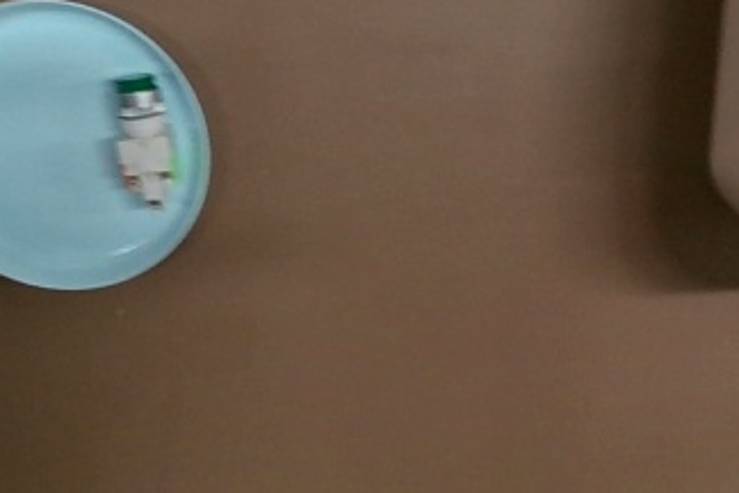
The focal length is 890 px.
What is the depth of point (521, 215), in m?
0.59
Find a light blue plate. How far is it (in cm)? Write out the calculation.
Location: (10, 112)
Edges: (54, 1), (54, 288)
Span in the image = 288 − 1 = 287 px
True span ≈ 18.2 cm
Depth = focal length × true span ÷ span in the image = 890 × 18.2 ÷ 287 = 56.4 cm
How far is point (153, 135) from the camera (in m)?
0.53
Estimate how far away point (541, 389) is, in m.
0.64
